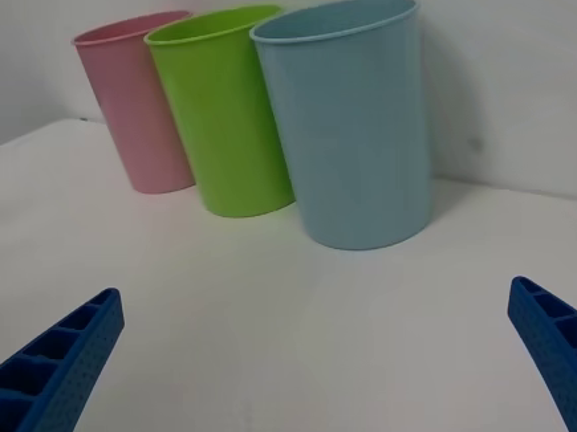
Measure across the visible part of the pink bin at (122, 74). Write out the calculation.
Real size ≈ 25.1 cm
Opposite edges: (131, 19), (134, 188)
Size in the image = √((134 - 131)² + (188 - 19)²) = 169 px
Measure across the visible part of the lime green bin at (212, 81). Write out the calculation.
Real size ≈ 26.9 cm
Opposite edges: (211, 12), (250, 215)
Size in the image = √((250 - 211)² + (215 - 12)²) = 207 px
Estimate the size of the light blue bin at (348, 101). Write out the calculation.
Real size ≈ 26.7 cm
Opposite edges: (332, 2), (361, 248)
Size in the image = √((361 - 332)² + (248 - 2)²) = 248 px
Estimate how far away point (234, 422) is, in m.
0.37
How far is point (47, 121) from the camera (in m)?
1.23
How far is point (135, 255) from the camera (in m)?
0.59
